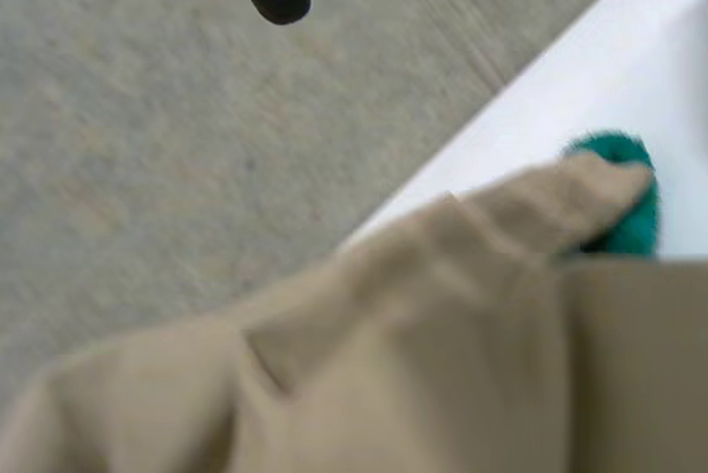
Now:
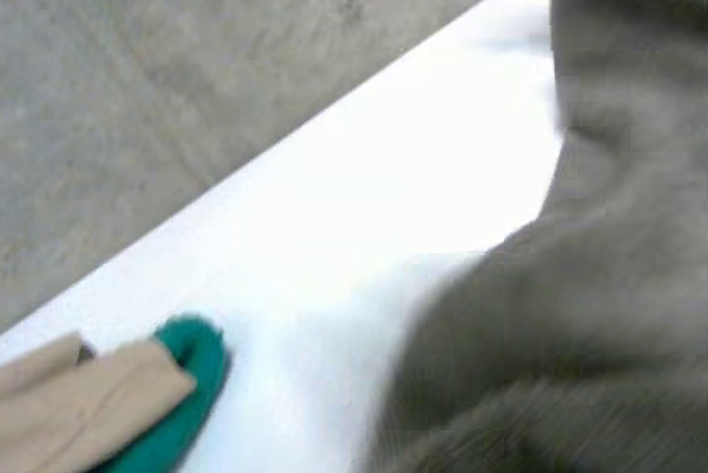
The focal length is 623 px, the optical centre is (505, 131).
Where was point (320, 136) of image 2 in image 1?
[606, 19]
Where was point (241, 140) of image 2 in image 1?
[521, 40]
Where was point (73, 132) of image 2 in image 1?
[380, 40]
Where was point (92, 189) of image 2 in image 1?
[401, 96]
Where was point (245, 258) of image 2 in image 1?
[593, 113]
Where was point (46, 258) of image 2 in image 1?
[372, 167]
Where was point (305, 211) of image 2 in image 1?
[641, 62]
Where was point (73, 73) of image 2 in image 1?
out of view
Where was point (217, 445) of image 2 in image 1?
[691, 234]
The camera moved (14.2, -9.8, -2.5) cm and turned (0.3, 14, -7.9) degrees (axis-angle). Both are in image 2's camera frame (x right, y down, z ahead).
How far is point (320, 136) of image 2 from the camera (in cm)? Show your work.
Match in image 1: (606, 19)
Lens distortion: small
Corrected for the turn = (606, 19) rotated by (-0.3, -14, 7.9) degrees = (467, 28)
Parallax in x = 467 - 320 = 147 px
Pixels from centre = 467 - 505 = -38 px
Depth = (focal length * move right - pixels from centre * move ahead) / parallax = (623 * 14.2 - (-38) * (-2.5)) / 147 = (8846.6 - 95) / 147 = 8751.6 / 147 = 59.5 cm
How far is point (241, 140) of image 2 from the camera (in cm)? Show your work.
Match in image 1: (521, 40)
Lens distortion: small
Corrected for the turn = (521, 40) rotated by (-0.3, -14, 7.9) degrees = (380, 34)
Parallax in x = 380 - 241 = 139 px
Pixels from centre = 380 - 505 = -125 px
Depth = (focal length * move right - pixels from centre * move ahead) / parallax = (623 * 14.2 - (-125) * (-2.5)) / 139 = (8846.6 - 312.5) / 139 = 8534.1 / 139 = 61.4 cm
